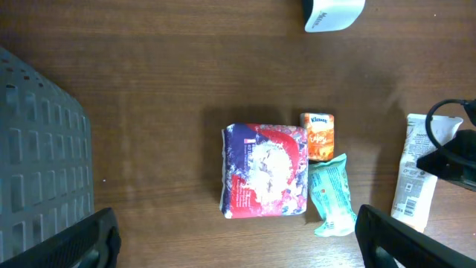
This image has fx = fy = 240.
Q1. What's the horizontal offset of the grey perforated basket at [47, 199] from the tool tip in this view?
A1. left 187 millimeters

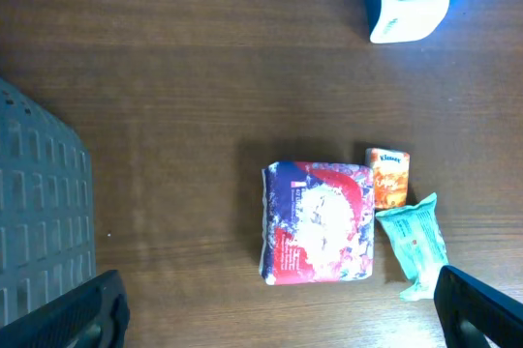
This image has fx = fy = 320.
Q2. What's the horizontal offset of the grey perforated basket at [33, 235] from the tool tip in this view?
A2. left 189 millimeters

